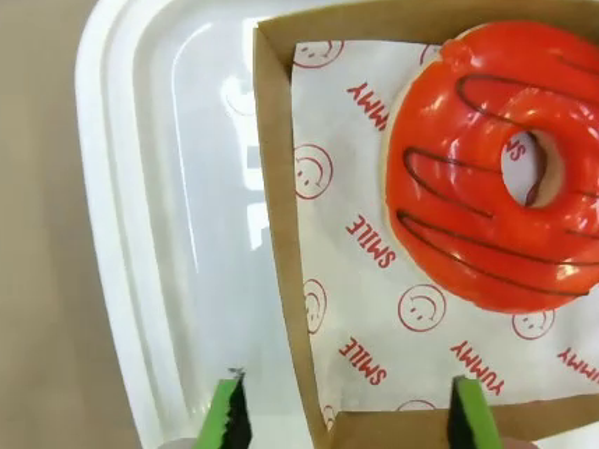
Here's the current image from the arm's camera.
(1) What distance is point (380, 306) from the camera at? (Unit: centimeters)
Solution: 17.5
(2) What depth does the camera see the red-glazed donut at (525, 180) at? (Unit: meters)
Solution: 0.168
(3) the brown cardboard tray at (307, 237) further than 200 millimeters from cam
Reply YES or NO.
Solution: NO
